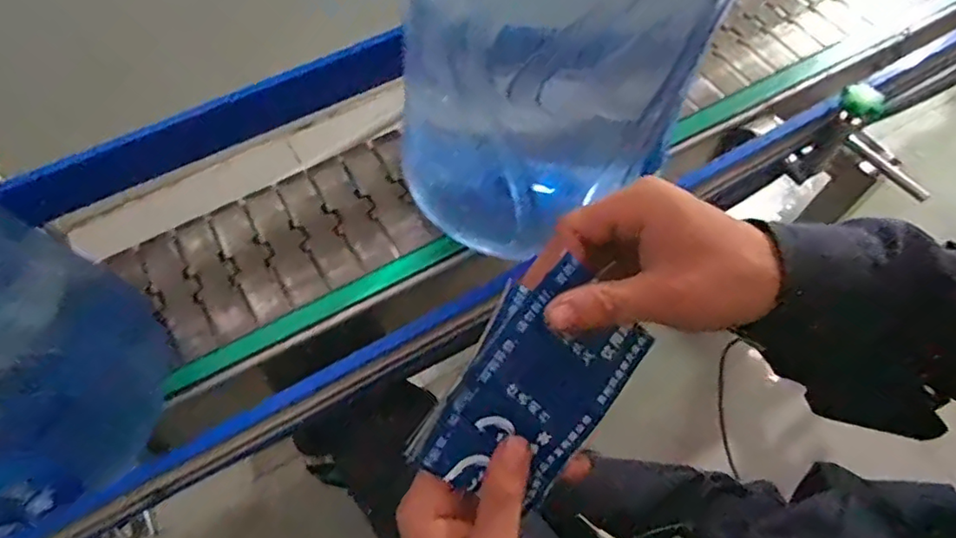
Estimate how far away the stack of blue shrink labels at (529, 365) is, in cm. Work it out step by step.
Edge pixels: (593, 275), (451, 487)
Actual size ≈ 13.2 cm
Size in pixels = √((593 - 451)² + (487 - 275)²) = 255 px
Focal length ≈ 570 px
Depth = focal length · actual size / size in pixels = 570 · 13.2 / 255 = 29.5 cm
